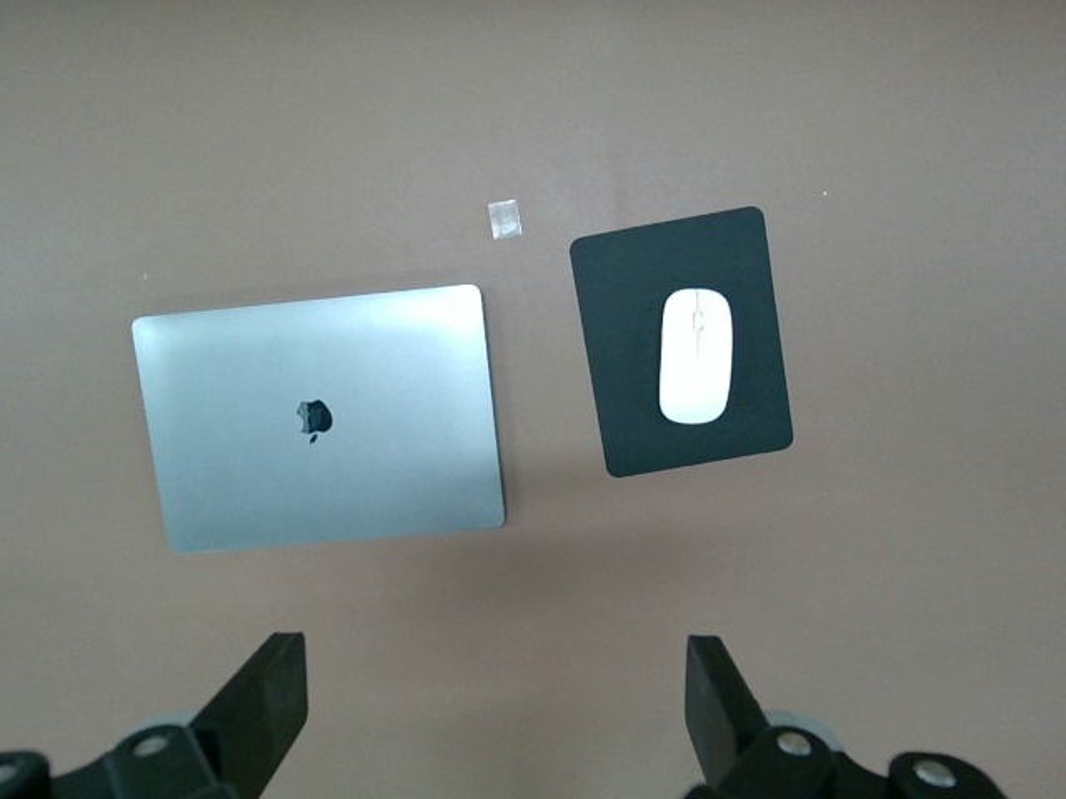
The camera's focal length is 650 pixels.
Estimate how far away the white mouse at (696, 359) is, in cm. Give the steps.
Actual span ~ 11.4 cm
Edges: (696, 288), (696, 423)
Span in the image = 423 - 288 = 135 px
Distance from the camera = focal length * actual span / span in the image = 650 * 11.4 / 135 = 54.9 cm
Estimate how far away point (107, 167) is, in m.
0.544
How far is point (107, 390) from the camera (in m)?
0.568
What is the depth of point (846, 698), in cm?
58.5
